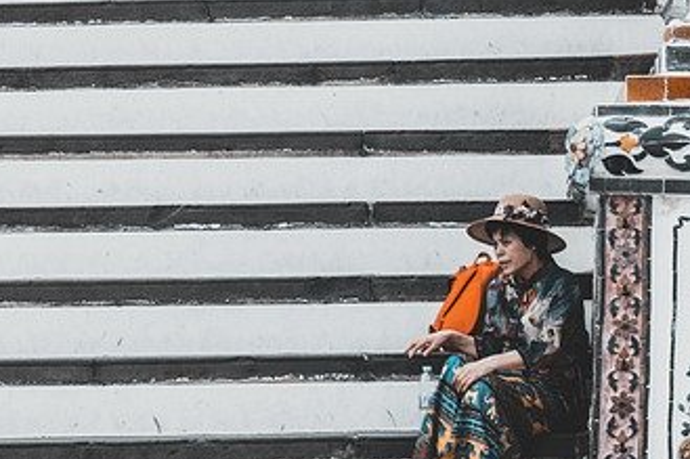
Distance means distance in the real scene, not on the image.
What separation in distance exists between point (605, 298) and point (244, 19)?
11.5ft

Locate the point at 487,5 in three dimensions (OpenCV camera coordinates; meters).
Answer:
(0.47, -0.74, 15.79)

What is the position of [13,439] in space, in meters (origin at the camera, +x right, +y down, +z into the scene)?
(-0.96, 0.61, 13.98)

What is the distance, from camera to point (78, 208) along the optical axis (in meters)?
14.9

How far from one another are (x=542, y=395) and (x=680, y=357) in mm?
867

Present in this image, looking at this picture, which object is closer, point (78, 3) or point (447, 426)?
point (447, 426)

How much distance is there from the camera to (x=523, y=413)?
13.4 meters

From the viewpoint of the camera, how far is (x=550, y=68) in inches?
607

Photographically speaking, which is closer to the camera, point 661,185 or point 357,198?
point 661,185

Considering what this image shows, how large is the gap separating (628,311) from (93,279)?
2.49 m

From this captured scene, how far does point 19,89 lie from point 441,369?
7.67ft

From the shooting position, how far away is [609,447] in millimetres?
12672

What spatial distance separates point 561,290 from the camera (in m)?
13.5

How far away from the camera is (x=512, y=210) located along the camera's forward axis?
534 inches

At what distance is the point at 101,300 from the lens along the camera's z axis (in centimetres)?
1459

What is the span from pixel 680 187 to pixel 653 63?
2595mm

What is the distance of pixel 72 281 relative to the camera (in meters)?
14.6

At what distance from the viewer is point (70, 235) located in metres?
14.8

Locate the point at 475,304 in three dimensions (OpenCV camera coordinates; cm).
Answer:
(37, 22, 1378)

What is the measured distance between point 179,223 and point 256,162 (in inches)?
13.4
